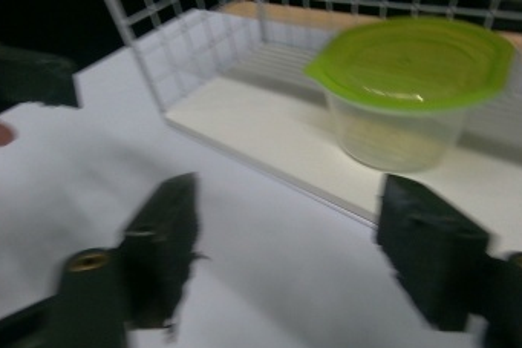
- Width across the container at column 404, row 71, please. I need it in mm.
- 95 millimetres
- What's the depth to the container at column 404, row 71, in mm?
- 191 millimetres
